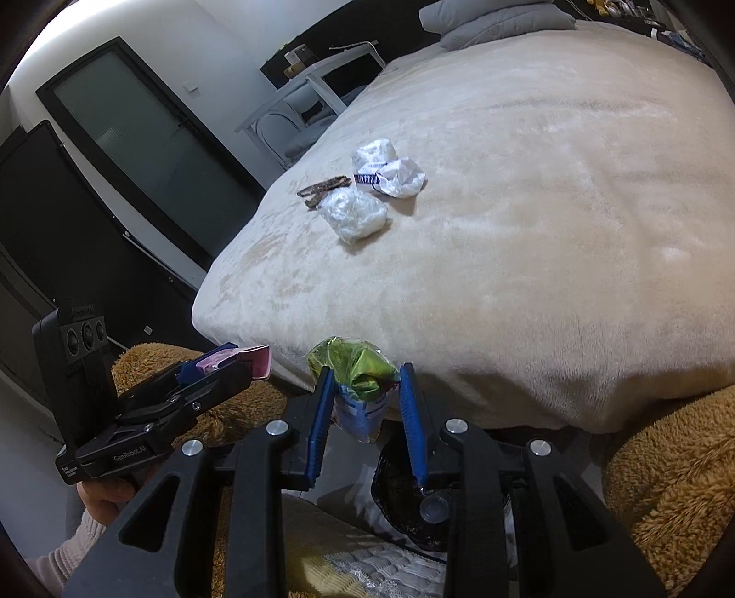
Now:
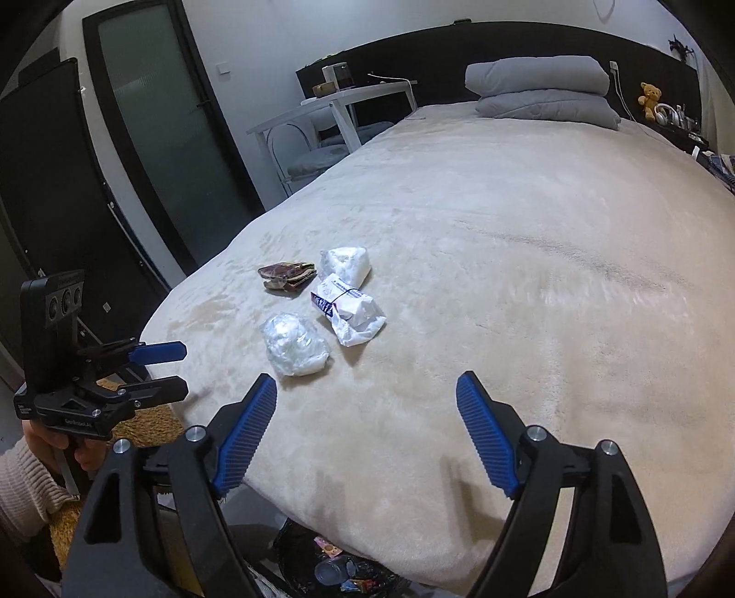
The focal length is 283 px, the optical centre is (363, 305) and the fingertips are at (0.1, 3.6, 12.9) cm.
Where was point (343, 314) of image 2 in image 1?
[388, 175]
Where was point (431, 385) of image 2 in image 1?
[483, 201]
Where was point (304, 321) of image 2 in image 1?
[356, 191]
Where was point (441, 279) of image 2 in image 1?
[459, 144]
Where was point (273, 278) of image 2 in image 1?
[313, 192]
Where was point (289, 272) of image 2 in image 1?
[327, 182]
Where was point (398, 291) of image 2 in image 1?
[427, 162]
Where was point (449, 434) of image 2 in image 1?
[517, 223]
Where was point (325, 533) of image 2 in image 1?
[433, 367]
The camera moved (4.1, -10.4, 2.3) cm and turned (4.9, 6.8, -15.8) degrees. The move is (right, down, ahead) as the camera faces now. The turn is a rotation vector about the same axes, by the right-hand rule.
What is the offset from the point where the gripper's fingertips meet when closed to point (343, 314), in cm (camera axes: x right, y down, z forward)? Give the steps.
Match in image 1: (388, 175)
Lens distortion: too large to triangulate
Depth ≈ 24.1 cm
Right of the camera = (x - centre x) × depth / focal length = (343 - 363) × 24.1 / 283 = -1.7 cm
Down from the camera = (y - centre y) × depth / focal length = (314 - 305) × 24.1 / 283 = 0.8 cm
From the fingertips = (right, down, depth) - fingertips = (-1.7, 0.8, 24.1) - (0.1, 3.6, 12.9) = (-1.8, -2.8, 11.2) cm
Between the fingers? no
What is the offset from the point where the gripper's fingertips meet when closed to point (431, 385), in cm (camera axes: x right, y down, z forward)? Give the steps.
Match in image 1: (483, 201)
Lens distortion: too large to triangulate
Depth ≈ 20.6 cm
Right of the camera ≈ 5.1 cm
Down from the camera ≈ 6.1 cm
From the fingertips = (right, down, depth) - fingertips = (5.1, 6.1, 20.6) - (0.1, 3.6, 12.9) = (5.0, 2.5, 7.7) cm
Between the fingers? no
